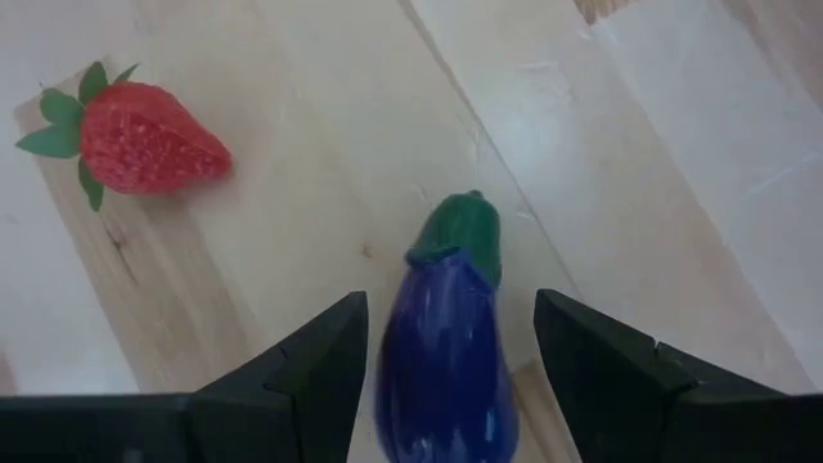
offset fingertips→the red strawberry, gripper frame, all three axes Move the gripper 8.2 cm left, 3.7 cm up and 1.8 cm forward.
